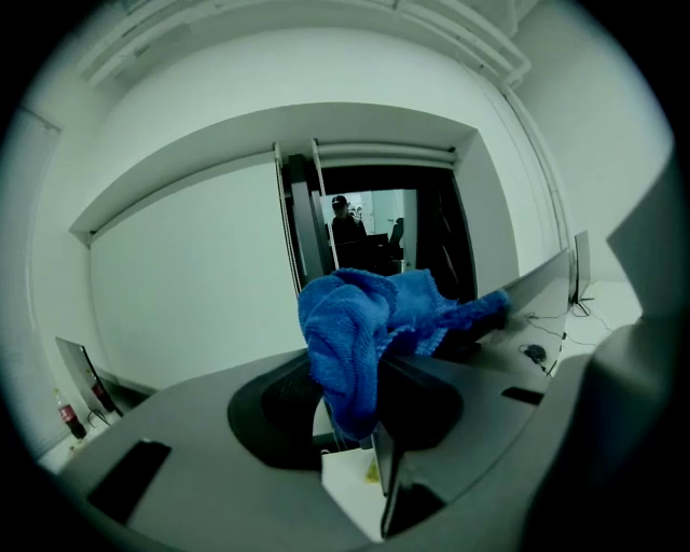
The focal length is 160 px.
Estimate the distance from the camera to point (233,181).
Options: 27cm | 46cm
46cm

Estimate the distance from the camera to the blue cloth at (361,333).
Options: 4cm | 1cm | 8cm | 3cm
8cm

Estimate the distance from the camera to point (289,187).
Options: 57cm | 40cm
57cm

Estimate the distance from the camera to point (285,341).
Options: 28cm | 48cm
48cm

Estimate the distance from the camera to point (291,175).
Options: 20cm | 12cm | 56cm | 34cm
56cm

